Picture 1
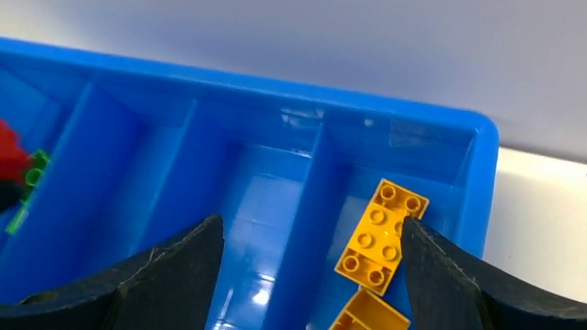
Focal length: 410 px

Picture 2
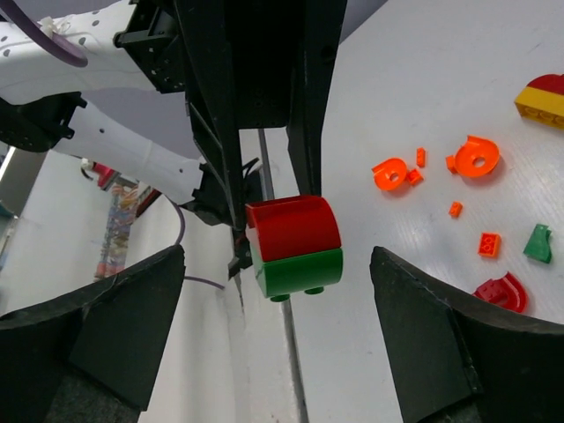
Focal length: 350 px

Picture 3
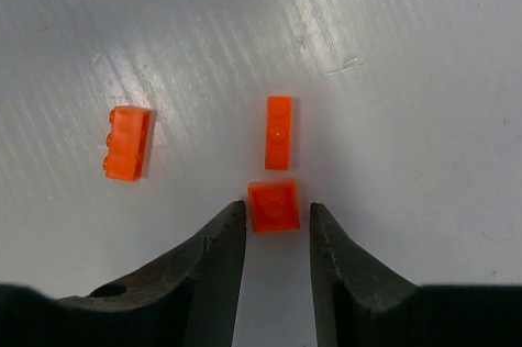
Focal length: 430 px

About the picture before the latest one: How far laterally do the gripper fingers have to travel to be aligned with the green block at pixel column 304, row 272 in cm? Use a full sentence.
The left/right displacement of the green block at pixel column 304, row 272 relative to the tool tip is 1.1 centimeters right.

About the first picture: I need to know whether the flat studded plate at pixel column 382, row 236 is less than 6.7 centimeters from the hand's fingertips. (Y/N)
N

